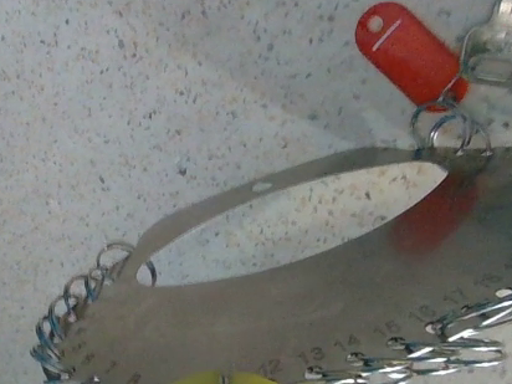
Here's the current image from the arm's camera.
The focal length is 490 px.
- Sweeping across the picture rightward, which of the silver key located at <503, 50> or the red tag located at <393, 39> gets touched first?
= the red tag
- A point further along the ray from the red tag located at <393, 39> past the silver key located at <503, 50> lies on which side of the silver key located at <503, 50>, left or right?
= right
